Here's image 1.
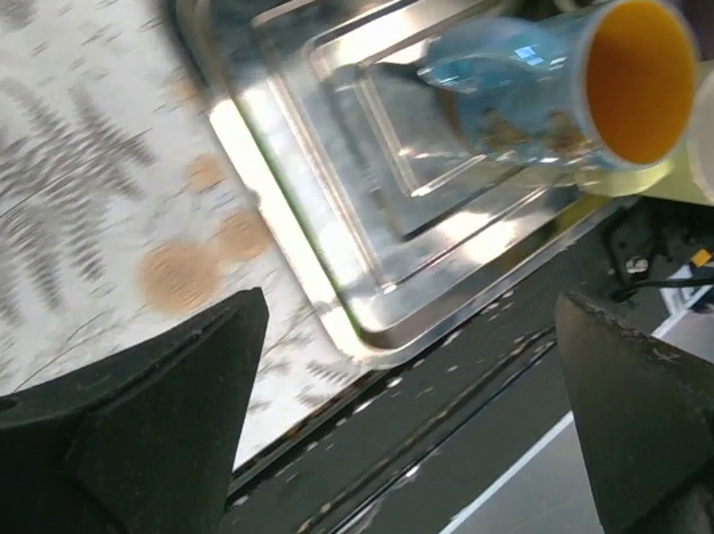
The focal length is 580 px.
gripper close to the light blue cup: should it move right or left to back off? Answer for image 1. left
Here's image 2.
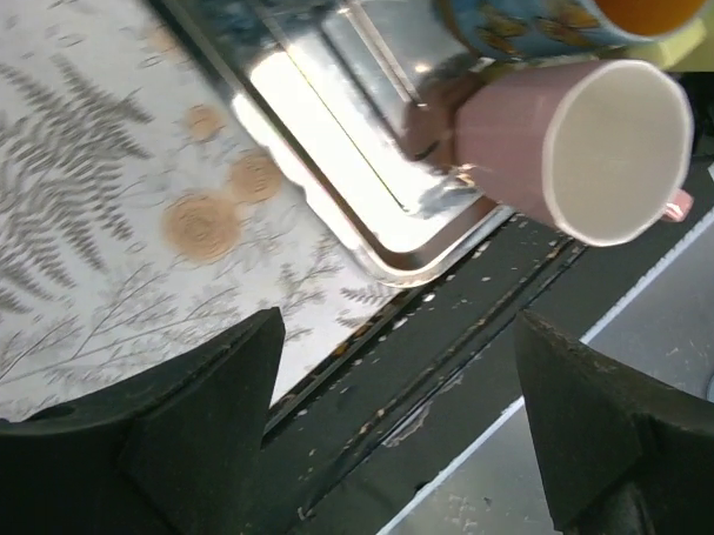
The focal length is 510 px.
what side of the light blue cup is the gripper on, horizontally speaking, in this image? left
